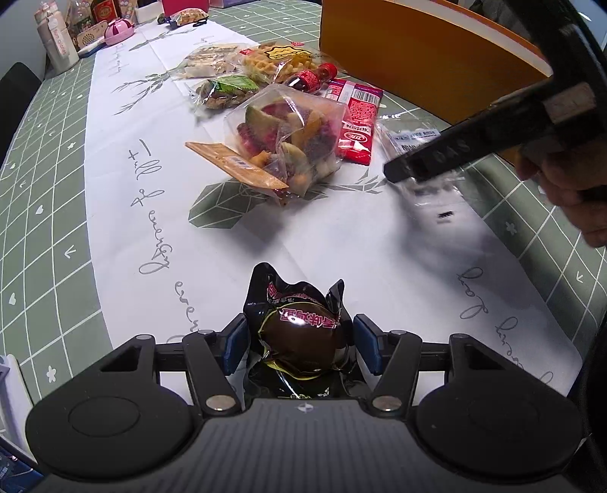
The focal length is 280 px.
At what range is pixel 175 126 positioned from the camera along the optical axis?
0.849ft

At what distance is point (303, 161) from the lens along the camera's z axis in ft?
0.596

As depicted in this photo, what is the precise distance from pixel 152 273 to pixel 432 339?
0.637 feet

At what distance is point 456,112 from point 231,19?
0.544 metres

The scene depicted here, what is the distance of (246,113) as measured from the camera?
0.592 feet

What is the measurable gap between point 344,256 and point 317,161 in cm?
6.8

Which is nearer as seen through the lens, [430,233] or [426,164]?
[426,164]

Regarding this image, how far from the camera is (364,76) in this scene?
0.298 metres

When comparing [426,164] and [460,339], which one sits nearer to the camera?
[460,339]

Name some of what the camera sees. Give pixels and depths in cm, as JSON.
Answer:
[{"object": "dark brown wrapped snack", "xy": [301, 334], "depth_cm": 12.2}, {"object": "green snack pack", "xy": [227, 88], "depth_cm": 25.3}, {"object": "small red-capped bottle", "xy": [311, 77], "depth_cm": 25.5}]

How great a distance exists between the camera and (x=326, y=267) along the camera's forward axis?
185 mm

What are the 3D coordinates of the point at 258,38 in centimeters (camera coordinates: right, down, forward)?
(-7.9, -36.9, 38.1)

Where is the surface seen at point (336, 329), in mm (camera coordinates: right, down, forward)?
(14, 33, 120)

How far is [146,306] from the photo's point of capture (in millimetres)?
169

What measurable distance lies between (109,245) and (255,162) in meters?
0.138

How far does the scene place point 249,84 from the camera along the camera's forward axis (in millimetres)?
265

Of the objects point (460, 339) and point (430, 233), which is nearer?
point (460, 339)

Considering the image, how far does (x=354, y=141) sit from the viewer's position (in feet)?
0.765
